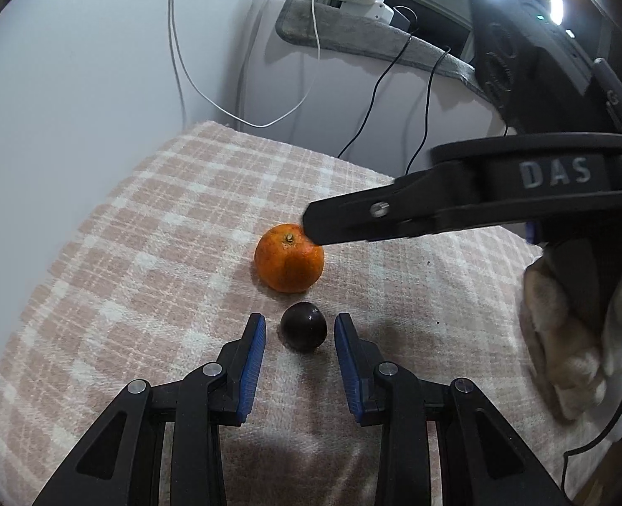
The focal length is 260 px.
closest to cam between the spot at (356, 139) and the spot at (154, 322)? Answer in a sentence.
The spot at (154, 322) is in front.
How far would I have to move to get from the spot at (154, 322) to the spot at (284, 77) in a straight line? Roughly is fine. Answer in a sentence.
My estimate is 42 centimetres.
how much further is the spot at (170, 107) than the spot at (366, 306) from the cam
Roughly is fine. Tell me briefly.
by 5 centimetres
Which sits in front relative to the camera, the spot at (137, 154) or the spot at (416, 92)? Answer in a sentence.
The spot at (137, 154) is in front.
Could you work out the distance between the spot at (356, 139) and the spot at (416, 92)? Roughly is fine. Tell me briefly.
Approximately 15 centimetres.
